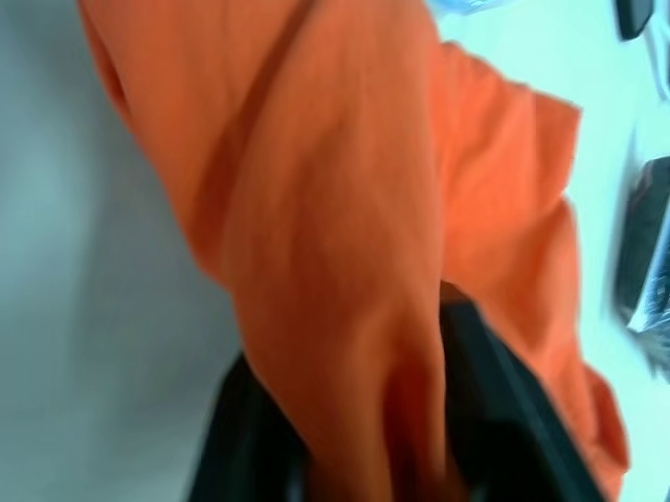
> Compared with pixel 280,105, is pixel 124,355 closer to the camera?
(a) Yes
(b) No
b
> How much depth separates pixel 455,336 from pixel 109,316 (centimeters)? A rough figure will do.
2 centimeters
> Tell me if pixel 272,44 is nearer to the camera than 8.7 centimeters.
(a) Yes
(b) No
a
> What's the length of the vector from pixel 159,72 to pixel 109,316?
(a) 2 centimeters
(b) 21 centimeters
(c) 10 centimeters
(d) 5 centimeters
d
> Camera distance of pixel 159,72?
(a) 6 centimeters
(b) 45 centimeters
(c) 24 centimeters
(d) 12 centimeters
a
